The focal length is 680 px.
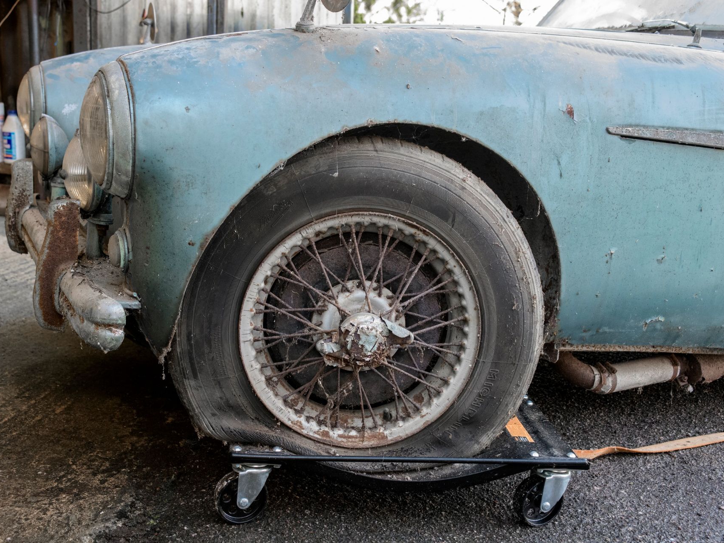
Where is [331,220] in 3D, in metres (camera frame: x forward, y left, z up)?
(1.65, 0.08, 0.12)

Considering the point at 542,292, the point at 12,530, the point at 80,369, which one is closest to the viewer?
the point at 12,530

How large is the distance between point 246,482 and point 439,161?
921 millimetres

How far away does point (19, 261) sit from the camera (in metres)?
4.10

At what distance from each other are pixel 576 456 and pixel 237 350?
91 centimetres

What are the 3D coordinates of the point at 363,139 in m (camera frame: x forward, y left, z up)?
(1.67, 0.00, 0.33)

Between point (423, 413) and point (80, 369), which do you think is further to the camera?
point (80, 369)

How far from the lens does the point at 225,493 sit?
166cm

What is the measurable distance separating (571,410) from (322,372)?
1.20m

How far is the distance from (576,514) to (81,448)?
1427 millimetres

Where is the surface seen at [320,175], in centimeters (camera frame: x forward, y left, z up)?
(161, 10, 23)

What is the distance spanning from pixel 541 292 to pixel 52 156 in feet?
5.57

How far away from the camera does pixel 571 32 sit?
2.14 m

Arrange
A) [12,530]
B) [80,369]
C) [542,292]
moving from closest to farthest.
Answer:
[12,530], [542,292], [80,369]

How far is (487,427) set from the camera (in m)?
1.80

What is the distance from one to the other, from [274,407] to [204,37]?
0.94m

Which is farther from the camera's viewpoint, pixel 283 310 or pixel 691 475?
pixel 691 475

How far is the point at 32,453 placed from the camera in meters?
1.93

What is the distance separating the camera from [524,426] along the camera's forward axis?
6.29 ft

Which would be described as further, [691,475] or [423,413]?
[691,475]

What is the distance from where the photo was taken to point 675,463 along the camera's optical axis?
2182mm

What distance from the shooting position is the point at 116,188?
1.51 meters

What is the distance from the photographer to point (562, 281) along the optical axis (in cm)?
184
